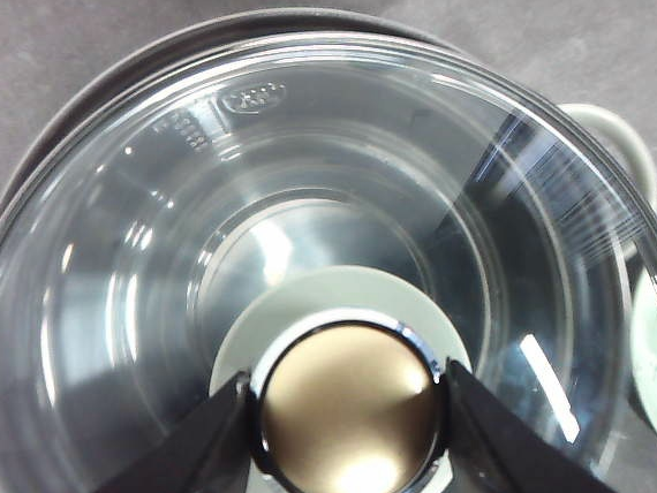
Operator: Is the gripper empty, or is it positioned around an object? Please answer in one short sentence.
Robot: The gripper is positioned around a round knob.
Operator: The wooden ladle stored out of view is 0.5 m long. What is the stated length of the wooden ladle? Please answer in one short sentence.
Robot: The wooden ladle is stated to be 0.5 m long.
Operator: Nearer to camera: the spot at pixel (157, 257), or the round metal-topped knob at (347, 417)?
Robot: the round metal-topped knob at (347, 417)
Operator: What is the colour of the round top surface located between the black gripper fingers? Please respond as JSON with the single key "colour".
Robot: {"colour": "gold"}
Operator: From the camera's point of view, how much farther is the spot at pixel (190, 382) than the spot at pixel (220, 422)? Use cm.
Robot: ~17.9 cm
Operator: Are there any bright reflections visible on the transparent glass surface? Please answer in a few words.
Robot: Yes, several bright reflections.
